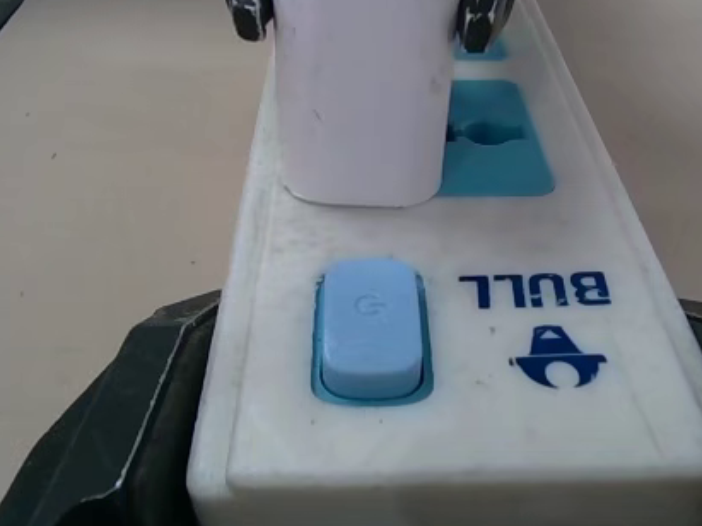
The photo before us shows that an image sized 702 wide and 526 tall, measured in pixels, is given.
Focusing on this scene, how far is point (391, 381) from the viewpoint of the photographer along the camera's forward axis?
2.69 inches

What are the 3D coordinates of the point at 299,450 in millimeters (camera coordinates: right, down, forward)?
(-5, 18, 65)

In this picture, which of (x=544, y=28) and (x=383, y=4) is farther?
(x=544, y=28)

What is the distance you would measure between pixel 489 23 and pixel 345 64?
0.059ft

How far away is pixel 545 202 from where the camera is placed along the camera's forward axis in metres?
0.091

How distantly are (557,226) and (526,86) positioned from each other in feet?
0.130

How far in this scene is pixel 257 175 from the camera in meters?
0.097

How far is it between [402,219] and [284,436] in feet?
0.114

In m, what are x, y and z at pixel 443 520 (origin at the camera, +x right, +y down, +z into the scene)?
(0.009, 0.025, 0.065)

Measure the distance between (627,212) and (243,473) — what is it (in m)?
0.061

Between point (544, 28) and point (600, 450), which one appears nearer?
point (600, 450)

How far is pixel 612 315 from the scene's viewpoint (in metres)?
0.075

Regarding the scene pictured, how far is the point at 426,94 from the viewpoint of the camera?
8.3cm

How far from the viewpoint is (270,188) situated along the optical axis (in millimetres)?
95

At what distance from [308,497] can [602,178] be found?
0.202 ft

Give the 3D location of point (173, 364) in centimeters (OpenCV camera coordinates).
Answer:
(-1.9, 1.1, 7.3)

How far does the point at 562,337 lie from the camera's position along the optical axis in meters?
0.073

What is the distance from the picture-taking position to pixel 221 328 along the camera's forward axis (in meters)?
0.076

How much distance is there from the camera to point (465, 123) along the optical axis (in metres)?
0.105

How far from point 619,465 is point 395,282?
30 mm

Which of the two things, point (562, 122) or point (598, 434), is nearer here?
point (598, 434)
